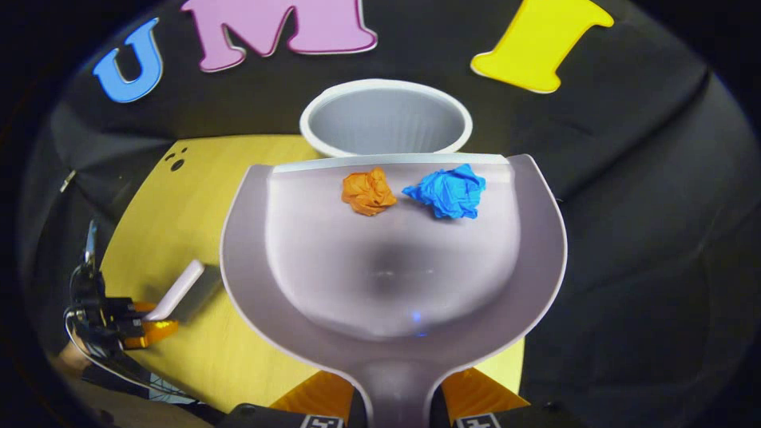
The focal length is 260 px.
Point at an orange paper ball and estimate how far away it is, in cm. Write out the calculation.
Location: (368, 191)
Edges: (345, 203), (386, 182)
Span in the image = sqrt((386 - 345)^2 + (203 - 182)^2) = 46 px
Real span ≈ 3.2 cm
Depth = focal length * real span / span in the image = 260 * 3.2 / 46 = 18.1 cm
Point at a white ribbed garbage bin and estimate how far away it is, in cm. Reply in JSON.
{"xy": [386, 120], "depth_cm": 41.9}
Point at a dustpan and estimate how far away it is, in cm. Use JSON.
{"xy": [396, 268], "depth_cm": 16.6}
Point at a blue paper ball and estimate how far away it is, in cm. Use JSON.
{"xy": [449, 189], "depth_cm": 15.6}
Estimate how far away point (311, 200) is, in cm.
18.0
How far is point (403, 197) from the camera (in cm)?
17.5
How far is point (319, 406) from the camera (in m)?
0.080
